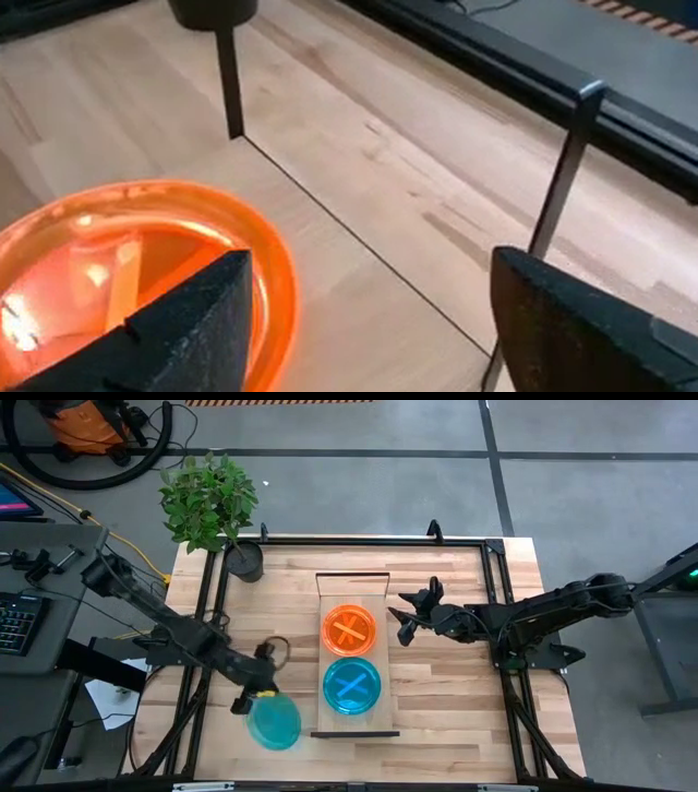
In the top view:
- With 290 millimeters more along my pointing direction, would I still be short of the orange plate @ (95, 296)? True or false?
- false
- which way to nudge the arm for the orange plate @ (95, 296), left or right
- The orange plate @ (95, 296)? left.
